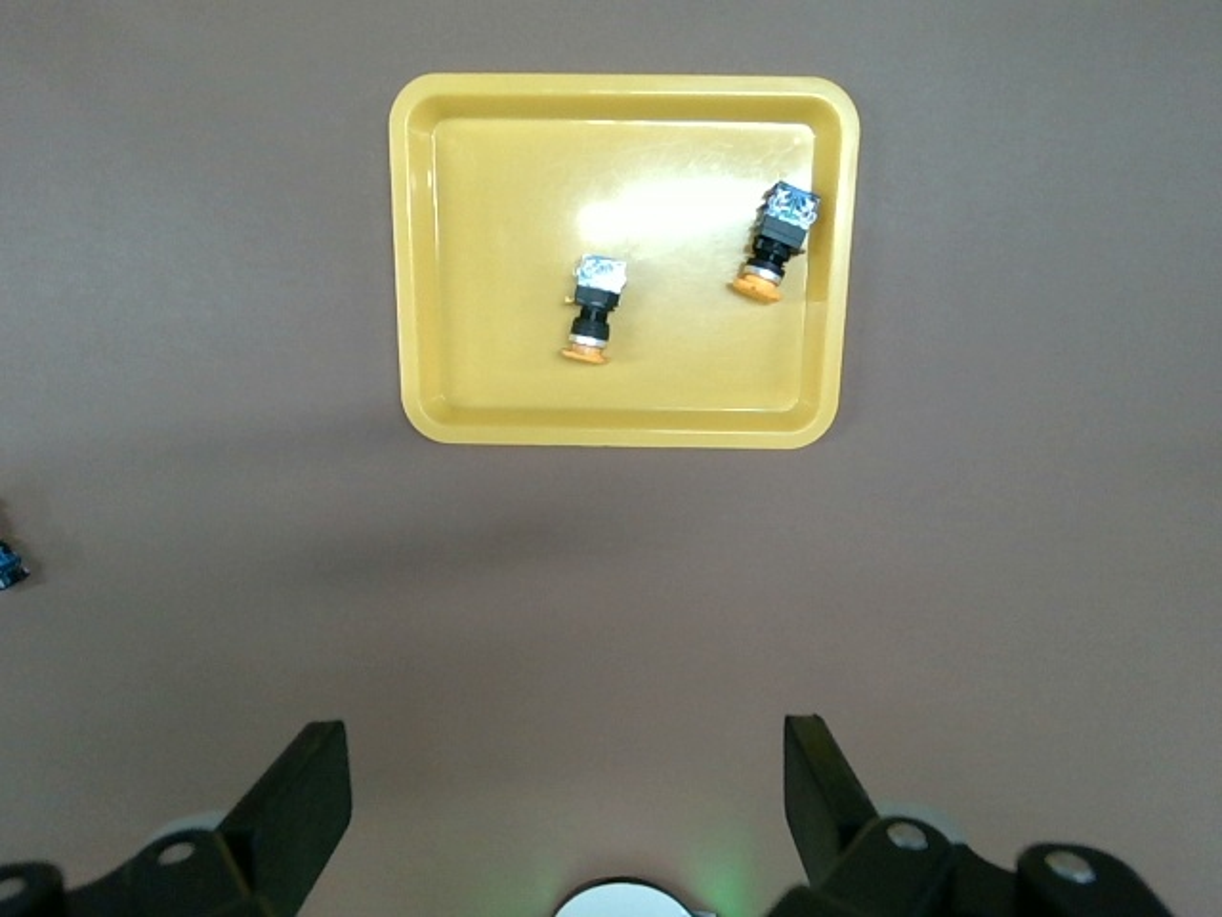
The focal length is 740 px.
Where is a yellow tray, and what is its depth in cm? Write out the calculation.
Location: (524, 172)
Opposite edges: (396, 258), (848, 263)
Size in pixels = √((848 − 396)² + (263 − 258)²) = 452 px
Physical size ≈ 33.0 cm
Depth = focal length × physical size ÷ size in pixels = 740 × 33.0 ÷ 452 = 54.0 cm
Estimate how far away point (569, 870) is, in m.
0.69
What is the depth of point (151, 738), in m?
0.67
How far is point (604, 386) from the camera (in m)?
0.58
